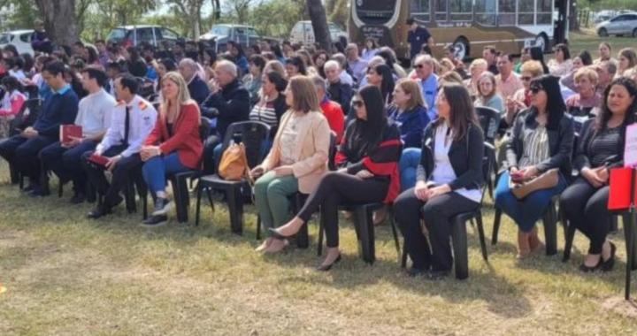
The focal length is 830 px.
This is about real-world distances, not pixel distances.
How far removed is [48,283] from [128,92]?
2.45 metres

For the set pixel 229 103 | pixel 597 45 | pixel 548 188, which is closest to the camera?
pixel 548 188

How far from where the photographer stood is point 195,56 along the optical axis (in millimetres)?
15953

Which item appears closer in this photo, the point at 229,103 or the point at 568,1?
the point at 229,103

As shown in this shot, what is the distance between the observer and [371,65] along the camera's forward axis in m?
8.30

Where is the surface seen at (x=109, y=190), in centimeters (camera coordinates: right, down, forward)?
(-190, 21, 754)

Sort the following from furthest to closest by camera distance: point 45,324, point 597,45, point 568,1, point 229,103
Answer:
1. point 597,45
2. point 568,1
3. point 229,103
4. point 45,324

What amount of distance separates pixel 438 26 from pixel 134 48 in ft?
33.9

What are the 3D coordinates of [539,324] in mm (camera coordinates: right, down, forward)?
(1254, 887, 4703)

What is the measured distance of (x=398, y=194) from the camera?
6008 millimetres

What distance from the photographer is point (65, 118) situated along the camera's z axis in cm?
853

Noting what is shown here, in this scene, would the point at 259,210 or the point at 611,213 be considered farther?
the point at 259,210

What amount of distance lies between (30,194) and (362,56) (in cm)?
848

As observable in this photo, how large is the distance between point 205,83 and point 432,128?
406 centimetres

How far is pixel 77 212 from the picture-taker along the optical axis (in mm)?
7875

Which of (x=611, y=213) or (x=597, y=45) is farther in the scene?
(x=597, y=45)

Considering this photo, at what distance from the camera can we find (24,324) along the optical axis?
4.89 metres

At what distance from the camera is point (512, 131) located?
6223 millimetres

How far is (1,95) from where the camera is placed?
10992mm

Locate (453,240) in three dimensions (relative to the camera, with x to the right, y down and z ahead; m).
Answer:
(0.89, 0.48, 5.46)

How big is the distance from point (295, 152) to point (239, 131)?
3.73 feet

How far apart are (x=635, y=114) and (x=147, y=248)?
148 inches

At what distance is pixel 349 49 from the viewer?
12.9 meters
